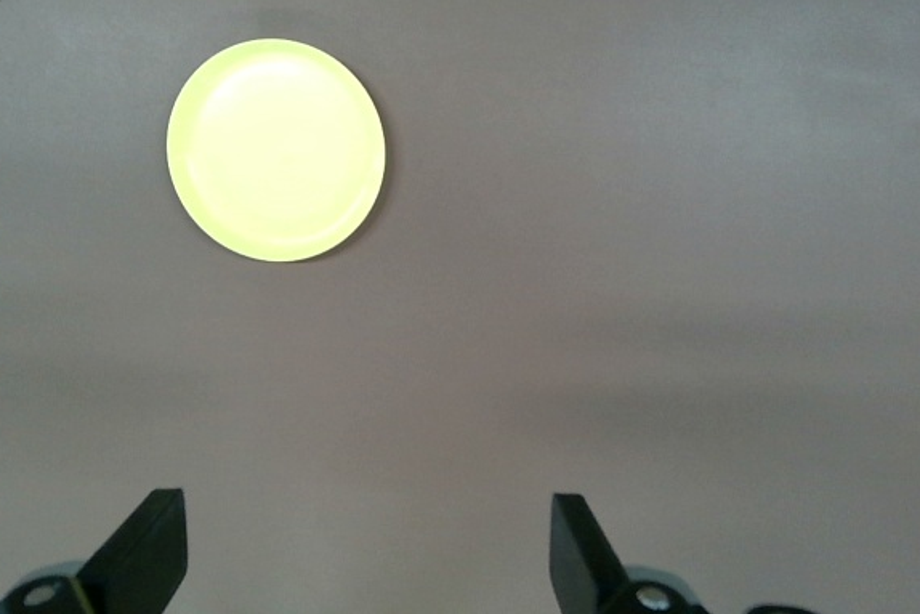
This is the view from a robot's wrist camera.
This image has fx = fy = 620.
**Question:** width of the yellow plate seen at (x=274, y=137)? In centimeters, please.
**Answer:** 18.4 centimeters

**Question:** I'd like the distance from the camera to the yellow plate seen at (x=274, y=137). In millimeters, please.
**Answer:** 532 millimeters

